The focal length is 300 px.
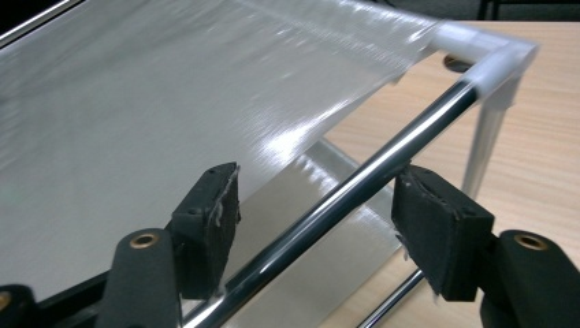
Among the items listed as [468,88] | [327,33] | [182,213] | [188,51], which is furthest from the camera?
[188,51]

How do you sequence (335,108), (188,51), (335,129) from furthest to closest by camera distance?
(335,129) > (188,51) > (335,108)

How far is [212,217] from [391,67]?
121 millimetres

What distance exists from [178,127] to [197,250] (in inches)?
5.62

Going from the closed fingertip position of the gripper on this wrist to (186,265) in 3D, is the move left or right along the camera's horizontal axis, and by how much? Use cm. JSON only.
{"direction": "left", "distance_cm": 3.3}

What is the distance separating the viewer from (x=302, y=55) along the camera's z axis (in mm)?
191

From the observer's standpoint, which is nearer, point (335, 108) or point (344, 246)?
point (335, 108)

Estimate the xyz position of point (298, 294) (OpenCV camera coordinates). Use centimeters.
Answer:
(0.8, 11.7, 26.5)

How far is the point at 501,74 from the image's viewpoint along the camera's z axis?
9.2cm

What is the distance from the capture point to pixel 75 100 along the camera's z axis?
26.7 cm

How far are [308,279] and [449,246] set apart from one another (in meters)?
0.221

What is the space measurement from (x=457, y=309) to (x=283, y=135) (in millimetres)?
193

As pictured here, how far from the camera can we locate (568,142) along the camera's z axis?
272mm

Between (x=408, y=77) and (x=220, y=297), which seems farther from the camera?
(x=408, y=77)

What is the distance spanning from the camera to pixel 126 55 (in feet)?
0.936

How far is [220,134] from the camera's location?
0.177m

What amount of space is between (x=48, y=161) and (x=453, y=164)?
35.2cm

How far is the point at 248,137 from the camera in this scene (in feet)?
0.549

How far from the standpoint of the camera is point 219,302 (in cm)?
7.7

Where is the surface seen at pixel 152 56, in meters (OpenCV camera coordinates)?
(-0.124, -0.097, 0.267)

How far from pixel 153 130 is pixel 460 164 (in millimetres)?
276

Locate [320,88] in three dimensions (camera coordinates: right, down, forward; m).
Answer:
(0.018, -0.043, 0.170)

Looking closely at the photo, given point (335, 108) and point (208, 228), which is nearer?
point (208, 228)

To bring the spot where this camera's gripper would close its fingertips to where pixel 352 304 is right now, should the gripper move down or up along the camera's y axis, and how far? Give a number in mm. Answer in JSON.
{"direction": "down", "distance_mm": 111}

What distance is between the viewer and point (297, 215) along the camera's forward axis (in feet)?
1.023

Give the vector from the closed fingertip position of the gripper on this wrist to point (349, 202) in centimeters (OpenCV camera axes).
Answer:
(0.8, 0.5, -2.8)

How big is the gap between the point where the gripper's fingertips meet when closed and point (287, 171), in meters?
0.239
